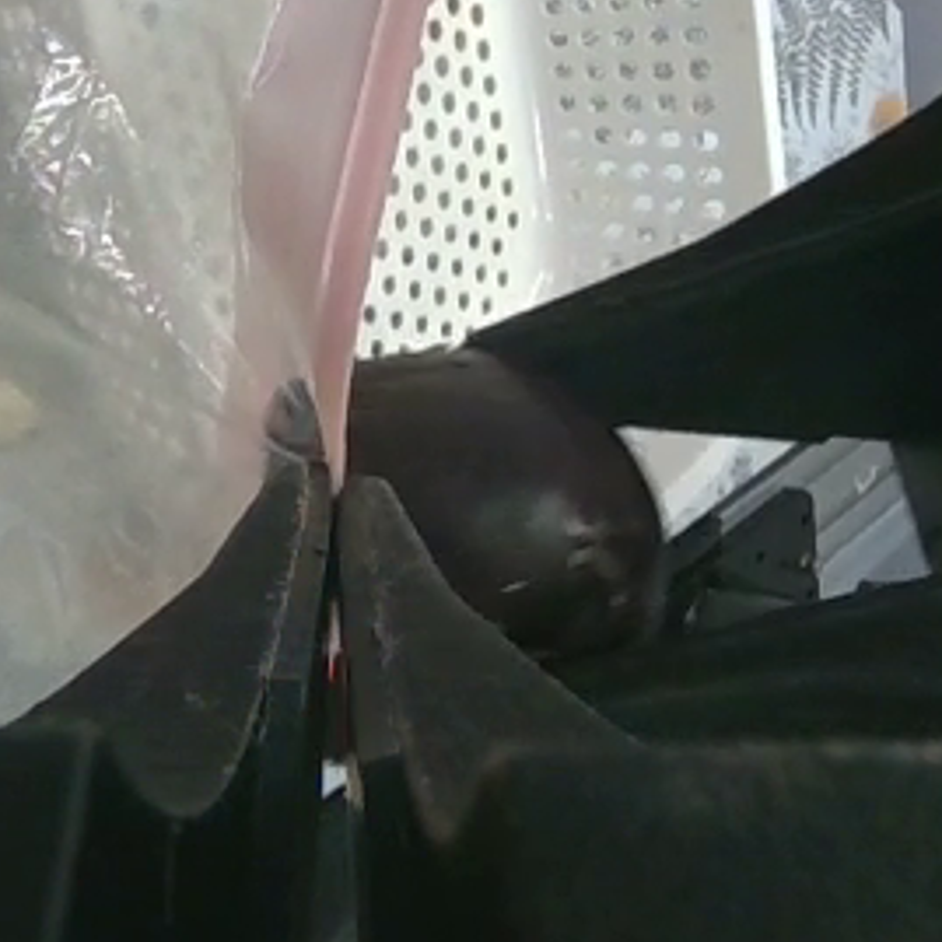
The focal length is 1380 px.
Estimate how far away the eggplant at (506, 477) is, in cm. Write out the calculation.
Physical size ≈ 4.7 cm
Edge pixels: (404, 358), (641, 634)
Size in pixels = √((641 − 404)² + (634 − 358)²) = 364 px
Depth = focal length × physical size ÷ size in pixels = 1380 × 4.7 ÷ 364 = 17.8 cm
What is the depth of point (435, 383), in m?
0.180
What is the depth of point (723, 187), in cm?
44.5
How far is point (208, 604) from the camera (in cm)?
10.3
